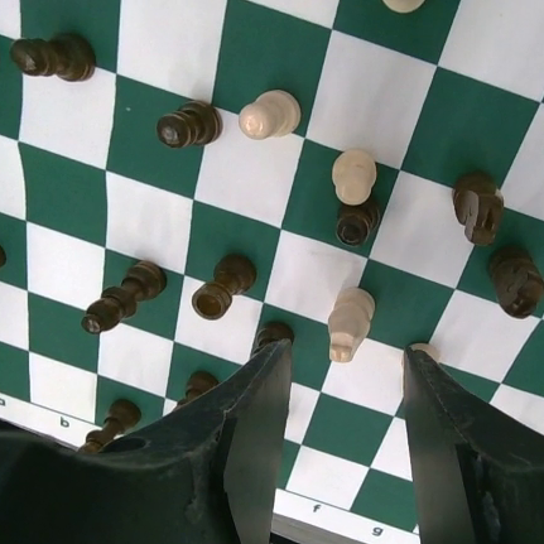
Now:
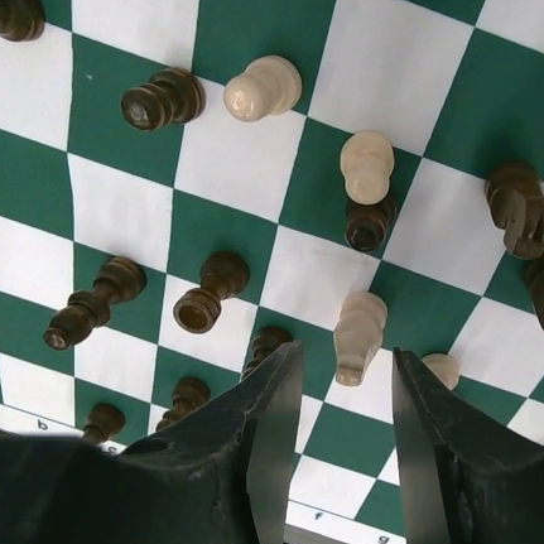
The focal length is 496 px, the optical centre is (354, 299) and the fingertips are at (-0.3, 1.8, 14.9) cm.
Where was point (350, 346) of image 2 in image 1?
[341, 327]
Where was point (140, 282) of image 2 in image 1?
[162, 282]
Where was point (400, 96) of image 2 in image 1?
[380, 121]
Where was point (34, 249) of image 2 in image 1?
[71, 255]
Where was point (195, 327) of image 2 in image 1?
[210, 314]
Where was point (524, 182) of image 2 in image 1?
[480, 185]
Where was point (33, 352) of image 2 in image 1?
[62, 351]
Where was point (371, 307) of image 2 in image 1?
[360, 299]
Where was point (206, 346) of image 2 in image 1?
[216, 341]
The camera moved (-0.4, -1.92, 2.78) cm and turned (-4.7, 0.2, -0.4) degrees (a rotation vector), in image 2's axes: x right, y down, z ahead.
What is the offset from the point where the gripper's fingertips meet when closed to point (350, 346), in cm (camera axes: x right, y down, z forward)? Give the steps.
In image 1: (341, 327)
Lens distortion: small
With the camera's turn undone = (341, 327) rotated by (4.7, -0.2, 0.4) degrees = (339, 286)
Shift in y = 286 − 346 = -60 px
Pixels from centre = 286 − 299 = -13 px
Depth = (focal length × move down − pixels from centre × move ahead) / shift = (496 × (-1.92) − (-13) × 2.78) / (-60) = (-952.32 − (-36.14)) / (-60) = -916.18 / (-60) = 15.3 cm
Right of the camera = (x − centre x) × depth / focal length = (350 − 354) × 15.3 / 496 = -0.1 cm
Down from the camera = (y − centre y) × depth / focal length = (346 − 299) × 15.3 / 496 = 1.4 cm
From the fingertips = (right, down, depth) − fingertips = (-0.1, 1.4, 15.3) − (-0.3, 1.8, 14.9) = (0.2, -0.4, 0.4) cm
Between the fingers? yes
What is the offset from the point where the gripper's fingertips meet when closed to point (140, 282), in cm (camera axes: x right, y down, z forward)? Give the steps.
In image 1: (162, 282)
Lens distortion: small
With the camera's turn undone = (162, 282) rotated by (4.7, -0.2, 0.4) degrees = (159, 240)
Shift in y = 240 − 282 = -42 px
Pixels from centre = 240 − 299 = -59 px
Depth = (focal length × move down − pixels from centre × move ahead) / shift = (496 × (-1.92) − (-59) × 2.78) / (-42) = (-952.32 − (-164.02)) / (-42) = -788.3 / (-42) = 18.8 cm
Right of the camera = (x − centre x) × depth / focal length = (140 − 354) × 18.8 / 496 = -8.1 cm
Down from the camera = (y − centre y) × depth / focal length = (282 − 299) × 18.8 / 496 = -0.6 cm
From the fingertips = (right, down, depth) − fingertips = (-8.1, -0.6, 18.8) − (-0.3, 1.8, 14.9) = (-7.8, -2.4, 3.9) cm
Between the fingers? no
